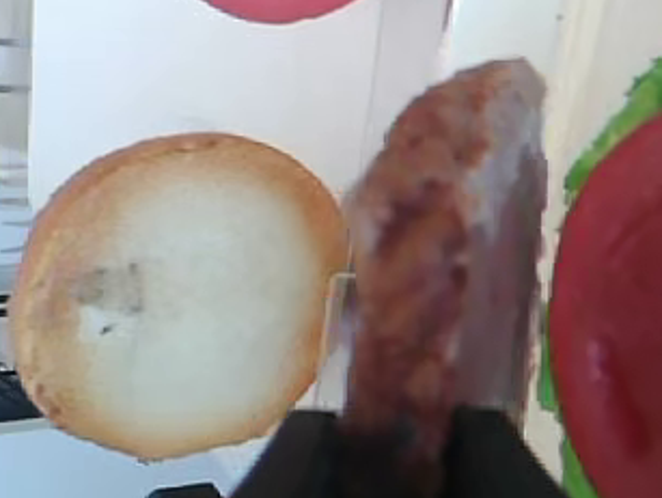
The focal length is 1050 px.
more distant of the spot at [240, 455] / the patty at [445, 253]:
The spot at [240, 455].
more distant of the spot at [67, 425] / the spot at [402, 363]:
The spot at [67, 425].
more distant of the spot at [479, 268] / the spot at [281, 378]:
The spot at [281, 378].
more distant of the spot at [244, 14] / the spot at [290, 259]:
The spot at [290, 259].
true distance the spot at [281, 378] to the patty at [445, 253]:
21.0 cm.
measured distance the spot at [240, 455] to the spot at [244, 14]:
20.9 cm.
